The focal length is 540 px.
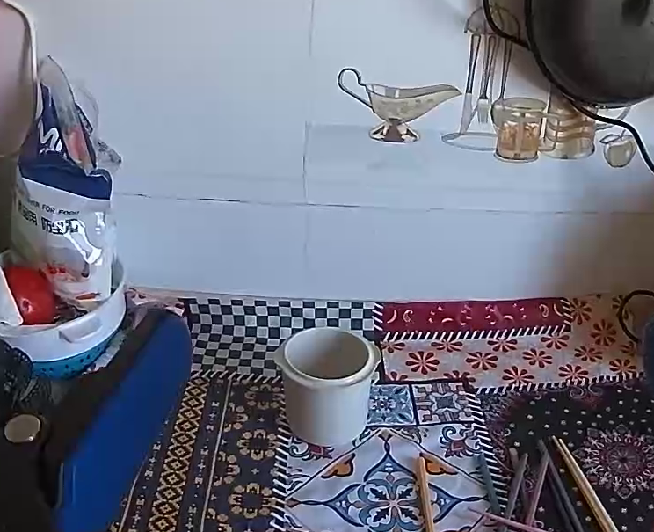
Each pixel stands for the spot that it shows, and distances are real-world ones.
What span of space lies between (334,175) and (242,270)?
170 mm

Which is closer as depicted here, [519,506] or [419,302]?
[519,506]

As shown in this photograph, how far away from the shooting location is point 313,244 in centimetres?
64.9

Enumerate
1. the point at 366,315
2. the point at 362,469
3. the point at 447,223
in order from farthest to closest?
1. the point at 366,315
2. the point at 447,223
3. the point at 362,469

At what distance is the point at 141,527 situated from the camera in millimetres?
421

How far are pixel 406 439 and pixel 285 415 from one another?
0.421ft

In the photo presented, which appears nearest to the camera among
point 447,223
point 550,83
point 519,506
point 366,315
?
point 519,506

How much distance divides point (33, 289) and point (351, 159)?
38.1 cm

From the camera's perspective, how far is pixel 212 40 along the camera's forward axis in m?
0.532

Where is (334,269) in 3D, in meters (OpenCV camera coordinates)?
(0.009, 0.004, 0.666)

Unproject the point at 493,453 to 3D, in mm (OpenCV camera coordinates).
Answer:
(160, 197, 512)

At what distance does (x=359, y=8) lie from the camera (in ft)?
1.683

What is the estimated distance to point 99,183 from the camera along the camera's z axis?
0.493 meters

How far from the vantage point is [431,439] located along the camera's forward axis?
1.752 ft

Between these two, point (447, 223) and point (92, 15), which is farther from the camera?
point (447, 223)

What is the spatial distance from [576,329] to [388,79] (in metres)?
0.413

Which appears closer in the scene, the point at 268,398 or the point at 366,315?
the point at 268,398

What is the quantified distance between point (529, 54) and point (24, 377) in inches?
25.50

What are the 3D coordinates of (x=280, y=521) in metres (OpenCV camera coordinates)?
(-0.048, 0.229, 0.444)

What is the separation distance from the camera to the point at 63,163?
47.3cm

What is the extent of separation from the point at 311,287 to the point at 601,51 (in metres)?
0.436

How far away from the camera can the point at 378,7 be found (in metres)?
0.512

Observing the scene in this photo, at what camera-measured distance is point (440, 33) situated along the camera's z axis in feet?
1.720
